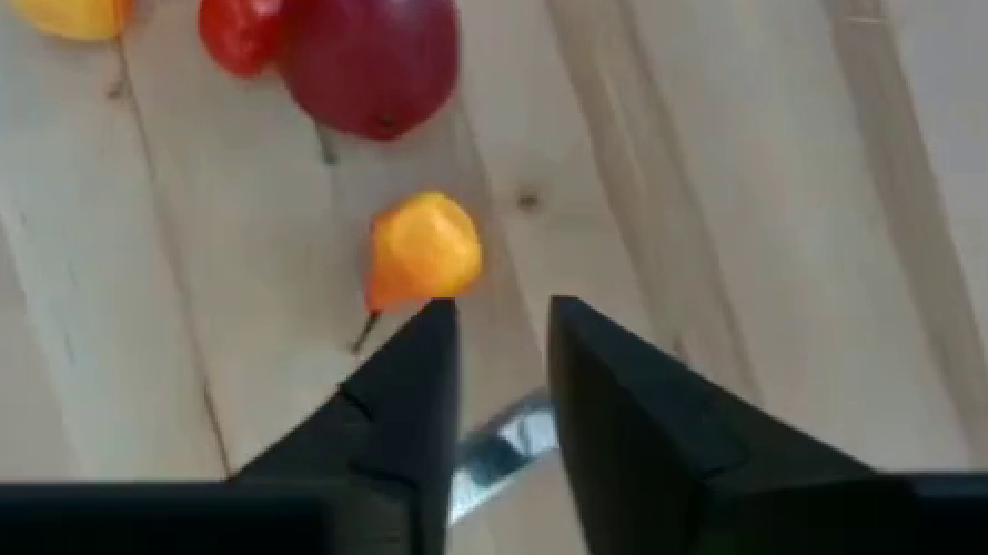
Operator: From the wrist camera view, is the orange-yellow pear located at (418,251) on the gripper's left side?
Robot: yes
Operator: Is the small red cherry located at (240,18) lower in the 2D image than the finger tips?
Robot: no
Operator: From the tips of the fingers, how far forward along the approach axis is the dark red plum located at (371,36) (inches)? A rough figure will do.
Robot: approx. 3 in
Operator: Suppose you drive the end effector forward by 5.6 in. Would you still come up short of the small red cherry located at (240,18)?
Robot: no
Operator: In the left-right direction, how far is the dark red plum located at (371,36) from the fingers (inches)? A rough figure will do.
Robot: 1 in to the left
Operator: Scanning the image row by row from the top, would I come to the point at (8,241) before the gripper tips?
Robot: yes
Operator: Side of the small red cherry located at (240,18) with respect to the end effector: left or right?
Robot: left
